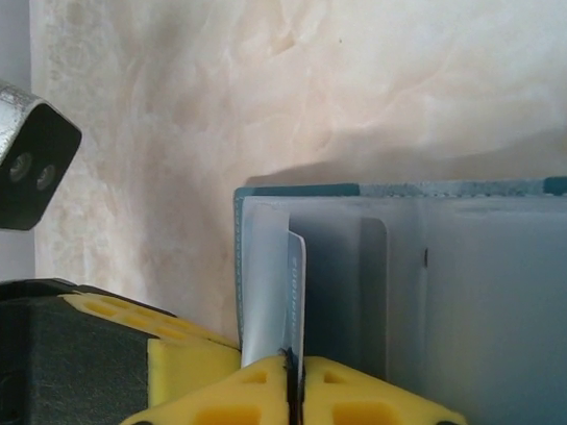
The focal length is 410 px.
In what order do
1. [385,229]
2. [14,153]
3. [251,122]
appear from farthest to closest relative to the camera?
[251,122]
[14,153]
[385,229]

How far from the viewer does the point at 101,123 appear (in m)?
0.279

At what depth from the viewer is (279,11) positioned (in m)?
0.130

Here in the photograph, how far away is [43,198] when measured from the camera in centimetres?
14.8

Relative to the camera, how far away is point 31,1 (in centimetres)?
47.5

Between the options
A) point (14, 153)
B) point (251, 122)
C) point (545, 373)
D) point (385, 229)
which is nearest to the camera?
point (545, 373)

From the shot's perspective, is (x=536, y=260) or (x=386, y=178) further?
(x=386, y=178)

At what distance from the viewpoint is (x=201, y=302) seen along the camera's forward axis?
174 mm

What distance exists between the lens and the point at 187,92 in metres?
0.181

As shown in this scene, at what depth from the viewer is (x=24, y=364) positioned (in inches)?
4.54

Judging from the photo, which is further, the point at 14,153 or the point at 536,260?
the point at 14,153

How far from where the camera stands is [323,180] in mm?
116

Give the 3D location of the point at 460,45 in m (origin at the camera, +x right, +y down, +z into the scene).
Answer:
(0.037, -0.035, 0.084)

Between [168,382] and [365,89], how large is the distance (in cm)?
9.8

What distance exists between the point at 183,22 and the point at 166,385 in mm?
149

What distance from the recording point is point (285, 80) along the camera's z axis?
128mm

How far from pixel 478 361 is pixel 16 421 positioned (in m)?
0.122

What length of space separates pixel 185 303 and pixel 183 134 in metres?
0.076

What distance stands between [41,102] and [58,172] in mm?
35

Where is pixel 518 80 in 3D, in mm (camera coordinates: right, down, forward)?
(44, -25, 75)

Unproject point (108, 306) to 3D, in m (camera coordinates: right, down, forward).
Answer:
(-0.060, 0.032, 0.141)

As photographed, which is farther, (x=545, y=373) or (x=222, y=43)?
(x=222, y=43)

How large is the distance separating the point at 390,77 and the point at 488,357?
0.213ft
